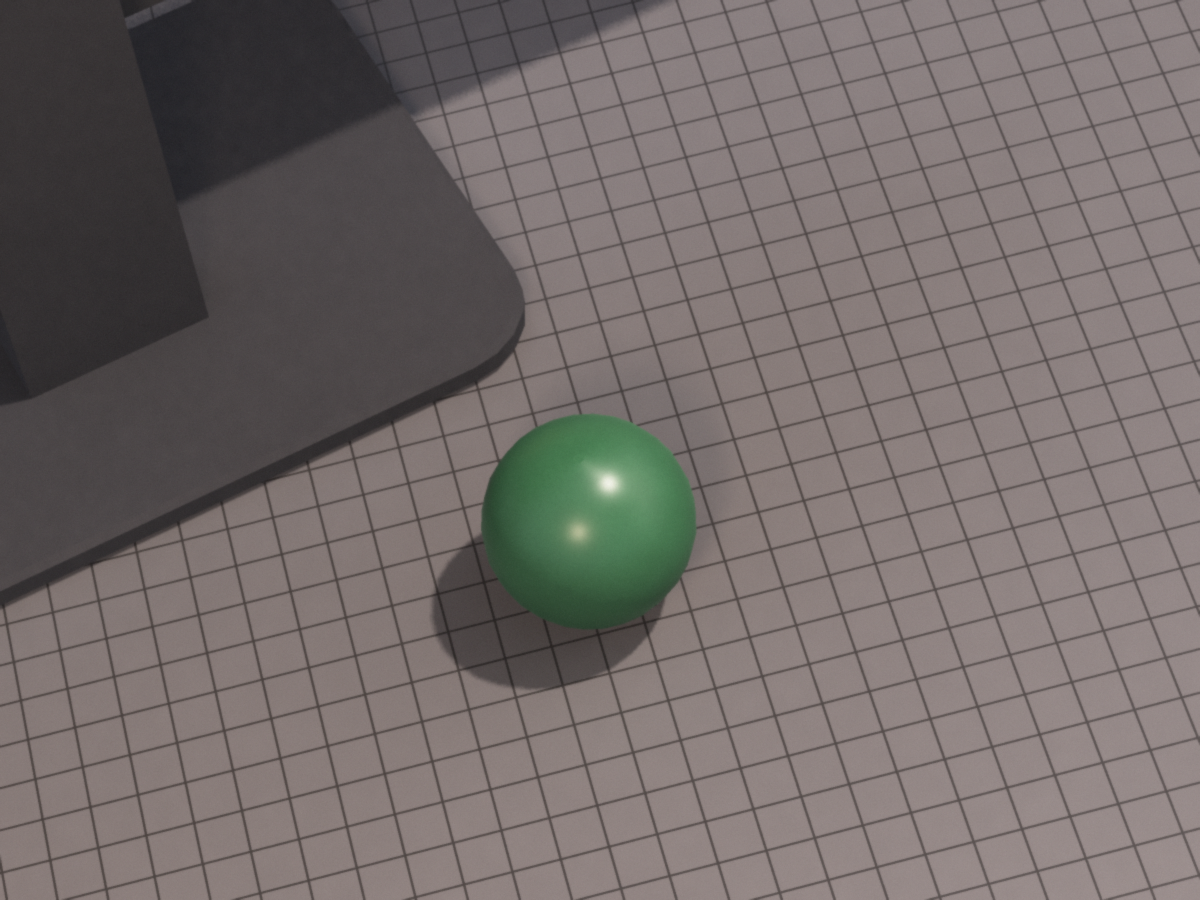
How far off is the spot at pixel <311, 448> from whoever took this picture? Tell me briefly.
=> 107.1 centimeters or so.
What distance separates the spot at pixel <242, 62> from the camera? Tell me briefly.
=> 115.3 centimeters.
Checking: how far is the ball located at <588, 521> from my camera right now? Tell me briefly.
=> 99.3 centimeters, roughly.
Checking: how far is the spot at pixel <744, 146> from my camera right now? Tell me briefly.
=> 112.9 centimeters or so.
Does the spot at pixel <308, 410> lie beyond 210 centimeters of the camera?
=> no
